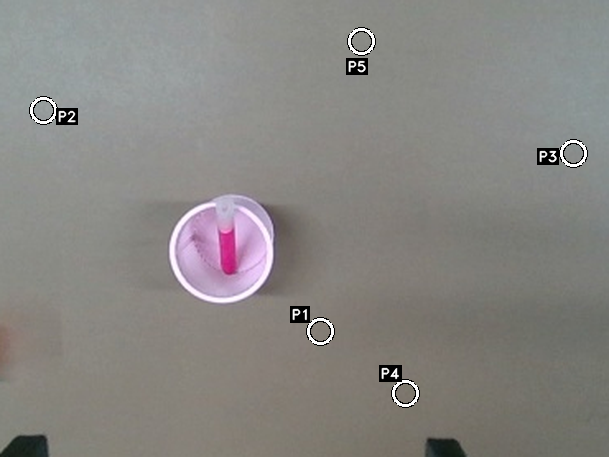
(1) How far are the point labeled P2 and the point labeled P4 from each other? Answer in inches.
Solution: 19
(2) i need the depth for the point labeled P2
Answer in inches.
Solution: 25
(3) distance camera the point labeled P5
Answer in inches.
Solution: 24
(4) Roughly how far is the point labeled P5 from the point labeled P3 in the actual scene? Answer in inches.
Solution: 9
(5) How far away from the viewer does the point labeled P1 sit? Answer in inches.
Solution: 26
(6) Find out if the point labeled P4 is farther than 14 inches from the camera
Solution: yes
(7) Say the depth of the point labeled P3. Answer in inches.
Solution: 25
